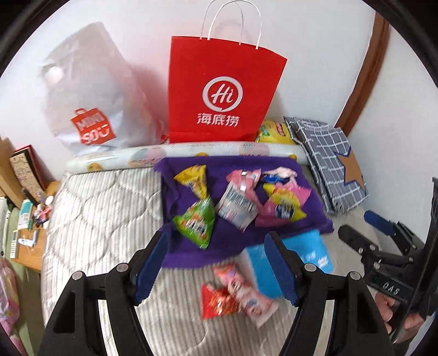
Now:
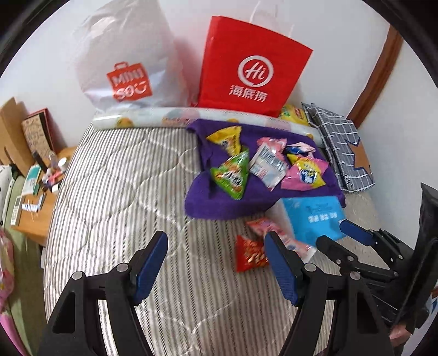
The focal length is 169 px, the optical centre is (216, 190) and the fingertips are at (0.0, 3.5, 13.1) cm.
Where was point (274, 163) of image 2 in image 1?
[244, 204]
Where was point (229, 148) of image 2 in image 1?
[195, 190]
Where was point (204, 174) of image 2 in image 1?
[166, 226]
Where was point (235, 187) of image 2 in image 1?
[200, 235]
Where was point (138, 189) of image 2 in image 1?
[110, 239]
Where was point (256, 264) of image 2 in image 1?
[222, 312]
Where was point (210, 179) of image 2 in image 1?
[173, 230]
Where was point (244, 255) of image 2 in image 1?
[209, 304]
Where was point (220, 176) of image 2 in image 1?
[184, 225]
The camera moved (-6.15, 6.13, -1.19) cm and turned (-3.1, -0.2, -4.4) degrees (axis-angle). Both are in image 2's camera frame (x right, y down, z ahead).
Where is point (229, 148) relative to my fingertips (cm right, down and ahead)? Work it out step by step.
Same point in image 1: (195, 190)
Lens distortion: small
Without the rotation = (195, 190) rotated by (3.1, 0.2, 4.4) degrees = (196, 179)
Disparity in x = 196 - 229 = -33 px
Pixels from centre = 196 - 216 = -20 px
Depth = (focal length * move right - pixels from centre * move ahead) / disparity = (169 * (-6.15) - (-20) * (-1.19)) / (-33) = (-1039.35 - 23.8) / (-33) = -1063.15 / (-33) = 32.2 cm
Right of the camera ≈ 2.7 cm
Down from the camera ≈ -8.2 cm
Offset = (right, down, depth) - fingertips = (2.7, -8.2, 32.2) - (0.0, 3.5, 13.1) = (2.7, -11.7, 19.1) cm
Between the fingers? no
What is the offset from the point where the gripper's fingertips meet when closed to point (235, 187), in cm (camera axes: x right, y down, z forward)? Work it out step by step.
Same point in image 1: (200, 235)
Lens distortion: small
Without the rotation = (200, 235) rotated by (3.1, 0.2, 4.4) degrees = (198, 224)
Disparity in x = 198 - 235 = -37 px
Pixels from centre = 198 - 216 = -18 px
Depth = (focal length * move right - pixels from centre * move ahead) / disparity = (169 * (-6.15) - (-18) * (-1.19)) / (-37) = (-1039.35 - 21.42) / (-37) = -1060.77 / (-37) = 28.7 cm
Right of the camera = (x - centre x) * depth / focal length = (235 - 216) * 28.7 / 169 = 3.2 cm
Down from the camera = (y - centre y) * depth / focal length = (187 - 190) * 28.7 / 169 = -0.5 cm
Offset = (right, down, depth) - fingertips = (3.2, -0.5, 28.7) - (0.0, 3.5, 13.1) = (3.2, -4.0, 15.6) cm
Between the fingers? no
